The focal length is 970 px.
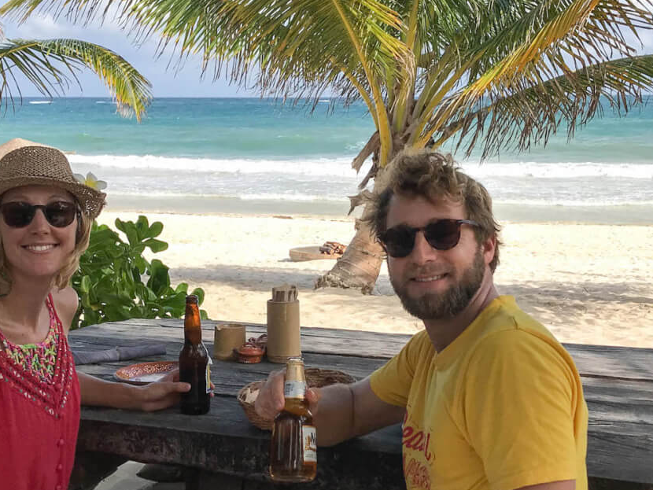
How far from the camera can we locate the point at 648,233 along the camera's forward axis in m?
17.1

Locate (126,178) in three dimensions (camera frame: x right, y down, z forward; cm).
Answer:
(-636, -212, 3067)

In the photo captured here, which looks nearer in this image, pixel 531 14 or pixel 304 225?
pixel 531 14

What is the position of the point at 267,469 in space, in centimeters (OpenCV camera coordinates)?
(-15, 56, 240)

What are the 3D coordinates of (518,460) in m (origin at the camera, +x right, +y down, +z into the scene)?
(0.32, 0.36, 1.64)

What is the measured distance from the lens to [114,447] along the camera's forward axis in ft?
8.50

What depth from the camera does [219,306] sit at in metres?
9.41

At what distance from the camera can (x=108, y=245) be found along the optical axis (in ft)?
15.9

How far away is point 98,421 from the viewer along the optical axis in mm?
2585

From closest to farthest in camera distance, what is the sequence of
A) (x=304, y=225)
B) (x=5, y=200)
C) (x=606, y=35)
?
(x=5, y=200)
(x=606, y=35)
(x=304, y=225)

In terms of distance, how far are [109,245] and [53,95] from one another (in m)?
3.75

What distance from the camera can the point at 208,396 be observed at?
2.65 metres

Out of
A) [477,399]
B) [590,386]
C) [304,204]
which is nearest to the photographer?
[477,399]

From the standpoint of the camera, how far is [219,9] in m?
8.59

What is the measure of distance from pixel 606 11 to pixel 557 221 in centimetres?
1245

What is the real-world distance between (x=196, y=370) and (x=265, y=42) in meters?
6.36

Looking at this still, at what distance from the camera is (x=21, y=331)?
2.28 m

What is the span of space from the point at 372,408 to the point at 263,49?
679 cm

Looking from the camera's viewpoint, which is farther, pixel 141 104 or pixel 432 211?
pixel 141 104

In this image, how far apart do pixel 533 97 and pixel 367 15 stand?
1759mm

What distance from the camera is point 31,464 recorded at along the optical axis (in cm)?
224

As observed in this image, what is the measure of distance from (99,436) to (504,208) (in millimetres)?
19592
